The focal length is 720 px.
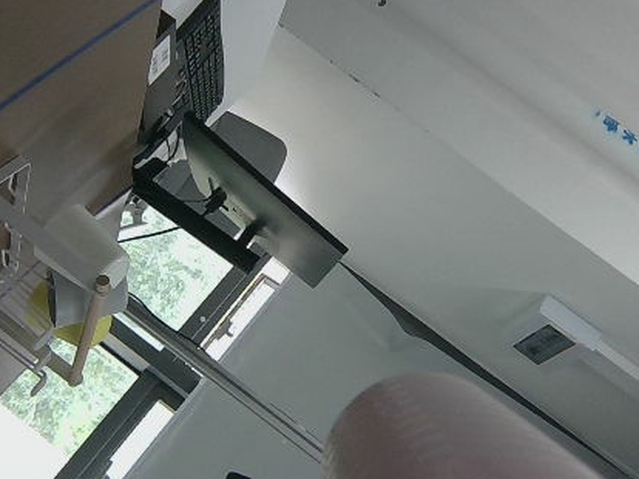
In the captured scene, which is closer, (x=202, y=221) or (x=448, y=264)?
(x=202, y=221)

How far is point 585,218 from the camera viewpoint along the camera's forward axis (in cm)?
244.1

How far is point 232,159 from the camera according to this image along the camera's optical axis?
1.048 metres

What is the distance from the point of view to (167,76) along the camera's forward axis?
1.092 metres

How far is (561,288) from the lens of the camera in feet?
8.467

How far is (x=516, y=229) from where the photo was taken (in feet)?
8.197

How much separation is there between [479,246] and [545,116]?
51.0 centimetres

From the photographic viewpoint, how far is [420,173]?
2552mm

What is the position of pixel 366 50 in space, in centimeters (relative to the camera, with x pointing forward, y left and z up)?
(248.7, -16.2, 65.4)

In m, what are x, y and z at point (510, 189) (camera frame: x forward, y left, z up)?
(2.400, -0.626, 0.166)

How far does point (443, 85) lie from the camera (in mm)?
2523

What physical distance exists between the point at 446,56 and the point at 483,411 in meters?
2.502

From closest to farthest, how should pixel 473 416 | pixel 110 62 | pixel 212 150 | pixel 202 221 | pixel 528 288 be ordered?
pixel 473 416 → pixel 110 62 → pixel 212 150 → pixel 202 221 → pixel 528 288

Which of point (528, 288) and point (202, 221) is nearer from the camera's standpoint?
point (202, 221)

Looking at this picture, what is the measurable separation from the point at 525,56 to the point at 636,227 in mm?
692

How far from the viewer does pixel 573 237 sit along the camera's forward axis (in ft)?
7.843

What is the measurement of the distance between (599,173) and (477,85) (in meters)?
0.521

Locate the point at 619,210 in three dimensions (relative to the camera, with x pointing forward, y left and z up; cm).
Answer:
(250.1, -102.0, 9.8)

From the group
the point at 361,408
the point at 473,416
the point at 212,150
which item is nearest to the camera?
the point at 473,416

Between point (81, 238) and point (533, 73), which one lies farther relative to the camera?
point (533, 73)

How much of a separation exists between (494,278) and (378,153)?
0.649m

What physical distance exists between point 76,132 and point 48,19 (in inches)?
8.80

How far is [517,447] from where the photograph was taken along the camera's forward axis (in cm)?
19.2
